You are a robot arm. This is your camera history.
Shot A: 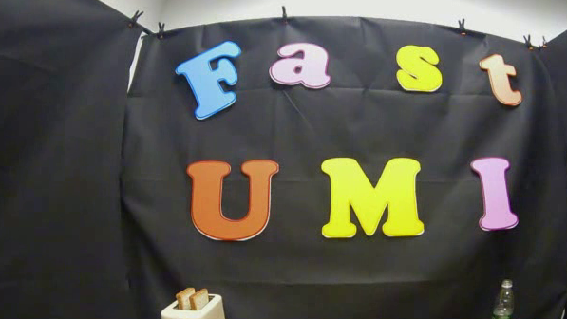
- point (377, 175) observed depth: 36.2 inches
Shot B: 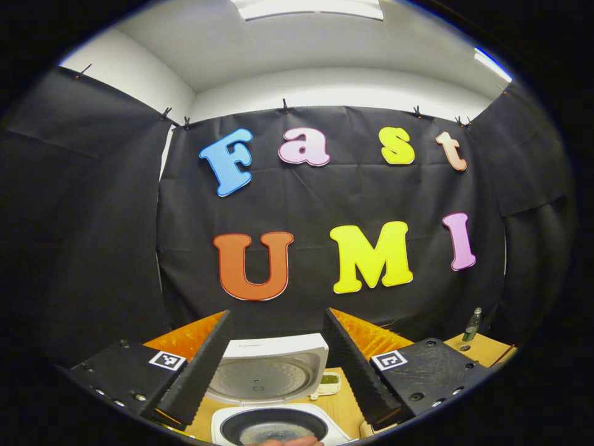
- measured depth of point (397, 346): 3.0 inches
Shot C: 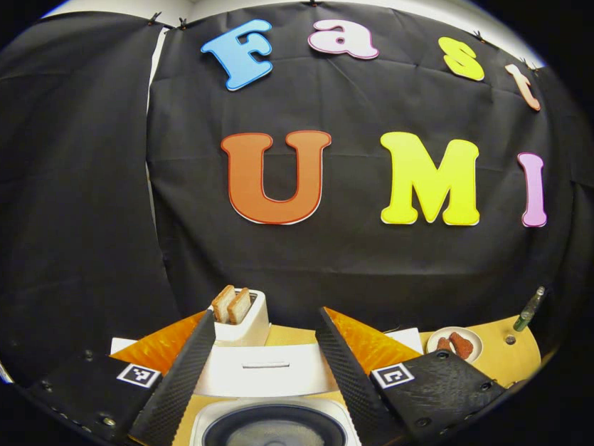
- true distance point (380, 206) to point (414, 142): 8.8 inches
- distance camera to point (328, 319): 5.2 inches
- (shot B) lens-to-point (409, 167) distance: 28.9 inches
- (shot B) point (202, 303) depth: 24.6 inches
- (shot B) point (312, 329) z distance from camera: 24.4 inches
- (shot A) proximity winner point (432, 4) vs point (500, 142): point (500, 142)
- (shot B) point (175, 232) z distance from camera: 26.9 inches
